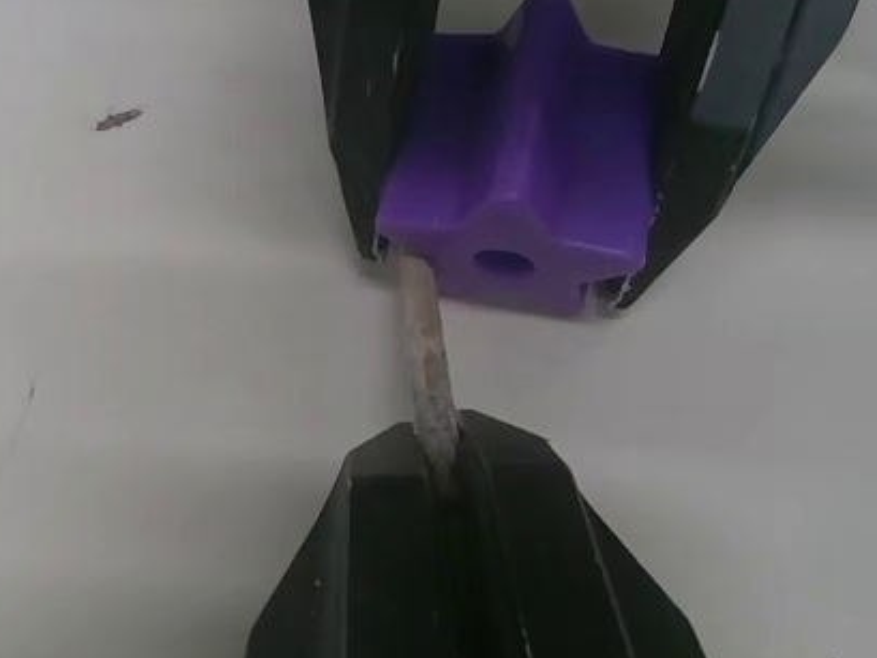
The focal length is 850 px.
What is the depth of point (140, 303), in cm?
12.2
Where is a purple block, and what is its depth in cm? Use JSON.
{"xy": [522, 176], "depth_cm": 9.4}
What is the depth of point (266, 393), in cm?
11.6
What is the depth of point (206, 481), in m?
0.113
